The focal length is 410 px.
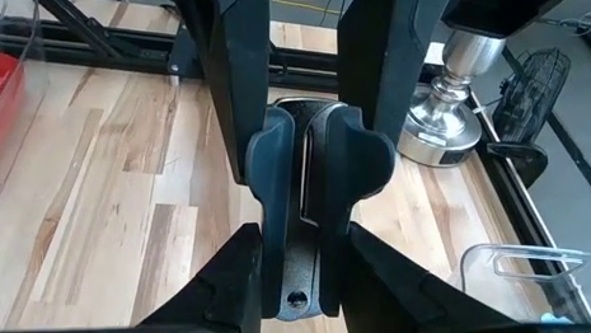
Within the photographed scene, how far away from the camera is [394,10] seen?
104 millimetres

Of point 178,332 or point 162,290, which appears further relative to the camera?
point 162,290

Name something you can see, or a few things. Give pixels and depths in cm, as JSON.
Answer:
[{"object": "dark staple remover", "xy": [303, 214], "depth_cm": 9.7}]

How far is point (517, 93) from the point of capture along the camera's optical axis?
154.4cm

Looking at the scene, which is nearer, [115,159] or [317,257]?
[317,257]

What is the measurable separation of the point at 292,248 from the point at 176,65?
50.6 cm

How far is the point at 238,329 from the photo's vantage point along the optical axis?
61 mm

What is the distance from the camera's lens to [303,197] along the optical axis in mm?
96

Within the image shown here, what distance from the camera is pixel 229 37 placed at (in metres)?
0.09

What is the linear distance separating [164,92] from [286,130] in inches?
19.36

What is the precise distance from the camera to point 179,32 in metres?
0.60

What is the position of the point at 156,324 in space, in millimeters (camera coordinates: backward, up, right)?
(-57, -23, -20)

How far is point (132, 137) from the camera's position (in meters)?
0.48

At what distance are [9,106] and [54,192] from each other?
13.1cm

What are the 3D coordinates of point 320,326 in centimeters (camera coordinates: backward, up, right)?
(-36.9, -14.2, 2.2)

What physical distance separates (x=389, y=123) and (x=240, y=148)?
3.8 centimetres

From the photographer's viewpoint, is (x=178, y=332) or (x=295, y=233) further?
(x=295, y=233)

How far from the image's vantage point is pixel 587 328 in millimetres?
38
